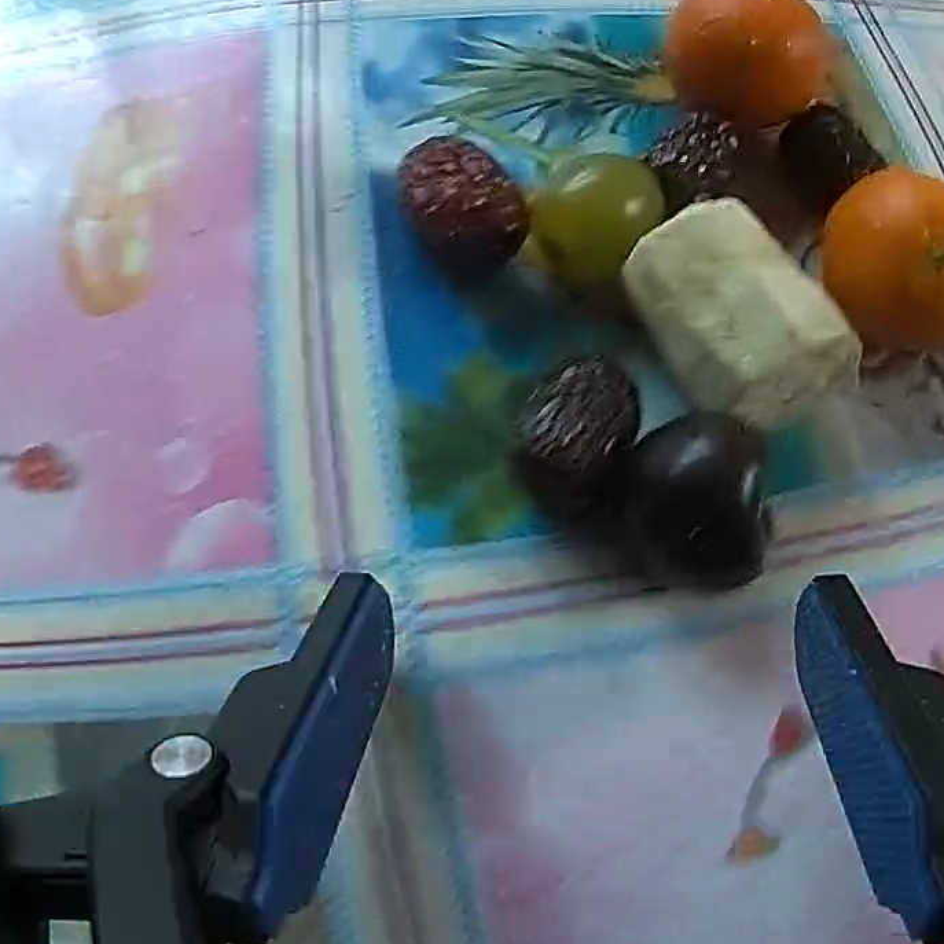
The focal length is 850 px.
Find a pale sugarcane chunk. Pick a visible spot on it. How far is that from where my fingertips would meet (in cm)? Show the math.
Where the fingertips would meet: at (592, 590), depth ≈ 13.1 cm
Pale sugarcane chunk: at (752, 337), depth ≈ 13.3 cm
Forward = object depth − fingertip depth = 13.3 − 13.1 = 0.2 cm
Right of the fingertips ≈ 2.5 cm
Down from the fingertips ≈ -4.0 cm
Total distance = √(forward² + right² + down²) = √(0.2² + 2.5² + (-4.0)²) = 4.7 cm
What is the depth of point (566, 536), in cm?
14.0
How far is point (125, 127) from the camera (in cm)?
15.9
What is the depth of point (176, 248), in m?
0.149
